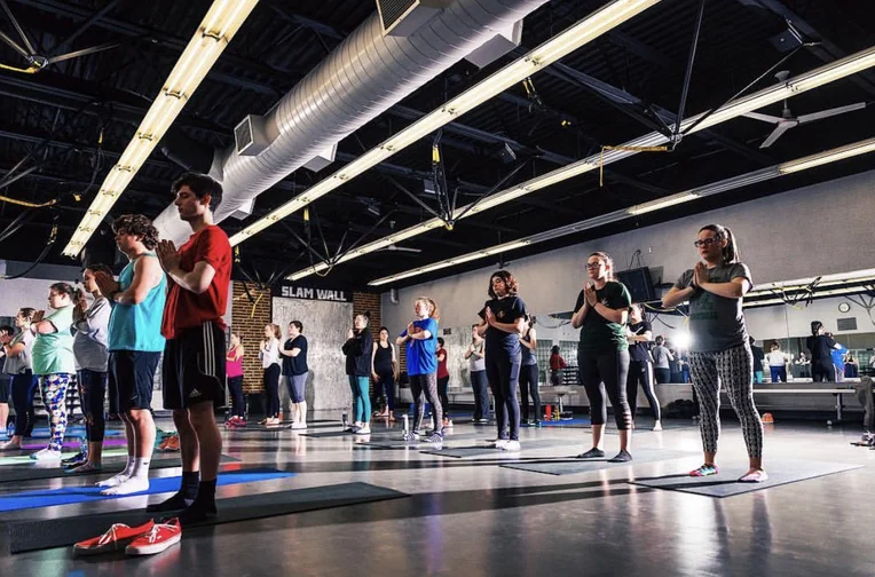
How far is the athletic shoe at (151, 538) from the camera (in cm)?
200.6
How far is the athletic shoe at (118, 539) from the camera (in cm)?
203.3
